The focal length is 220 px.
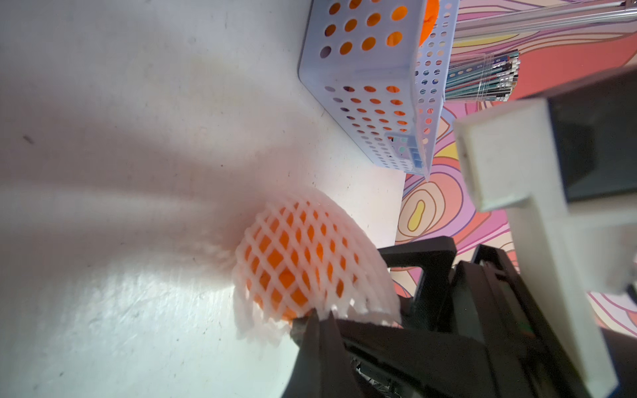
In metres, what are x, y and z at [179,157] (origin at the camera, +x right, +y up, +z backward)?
(-0.061, 0.016, -0.097)

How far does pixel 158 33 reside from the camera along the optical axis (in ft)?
0.272

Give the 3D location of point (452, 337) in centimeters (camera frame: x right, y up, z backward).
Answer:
(5.4, -5.4, -9.0)

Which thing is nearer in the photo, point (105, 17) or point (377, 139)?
point (105, 17)

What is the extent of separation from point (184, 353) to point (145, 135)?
103mm

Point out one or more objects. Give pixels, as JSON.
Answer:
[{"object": "foam net", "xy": [311, 247]}, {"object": "orange", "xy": [286, 277]}]

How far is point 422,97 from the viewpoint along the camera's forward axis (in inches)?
13.67

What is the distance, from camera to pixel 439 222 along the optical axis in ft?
2.138

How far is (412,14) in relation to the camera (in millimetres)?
122

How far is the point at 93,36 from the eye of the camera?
6.9cm

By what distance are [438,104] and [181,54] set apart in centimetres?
34.7

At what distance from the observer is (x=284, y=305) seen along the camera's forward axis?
104 millimetres

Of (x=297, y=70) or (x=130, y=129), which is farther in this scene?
(x=297, y=70)

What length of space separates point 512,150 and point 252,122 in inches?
4.69

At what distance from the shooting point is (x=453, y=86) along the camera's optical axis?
45.0cm

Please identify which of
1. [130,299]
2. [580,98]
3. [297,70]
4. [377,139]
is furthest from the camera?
[377,139]

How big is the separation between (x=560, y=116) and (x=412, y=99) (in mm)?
82

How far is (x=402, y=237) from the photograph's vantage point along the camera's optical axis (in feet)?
2.284
